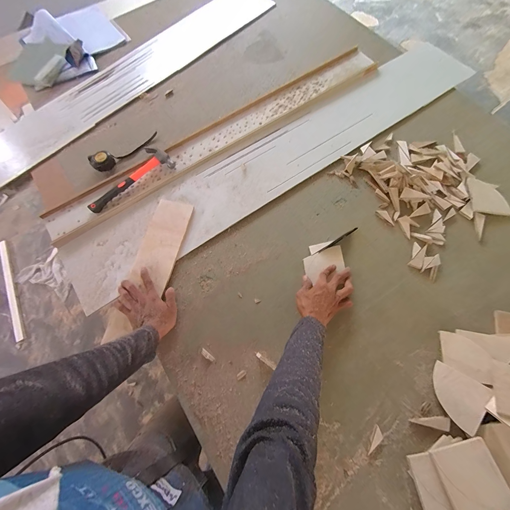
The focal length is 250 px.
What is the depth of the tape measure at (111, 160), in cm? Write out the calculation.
Edge pixels: (87, 160), (156, 135)
Physical size across the view ≈ 22.8 cm
Size in the image = sqrt((156 - 87)^2 + (160 - 135)^2) = 73 px
Distance from the camera = focal length * physical size / size in the image = 250 * 22.8 / 73 = 78.1 cm
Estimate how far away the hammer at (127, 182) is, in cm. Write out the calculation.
Edge pixels: (87, 206), (170, 158)
Physical size across the view ≈ 28.5 cm
Size in the image = sqrt((170 - 87)^2 + (206 - 158)^2) = 96 px
Distance from the camera = focal length * physical size / size in the image = 250 * 28.5 / 96 = 74.2 cm
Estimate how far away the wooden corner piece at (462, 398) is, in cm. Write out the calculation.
Edge pixels: (432, 381), (486, 411)
Physical size across the view ≈ 12.7 cm
Size in the image = sqrt((486 - 432)^2 + (411 - 381)^2) = 62 px
Distance from the camera = focal length * physical size / size in the image = 250 * 12.7 / 62 = 51.2 cm
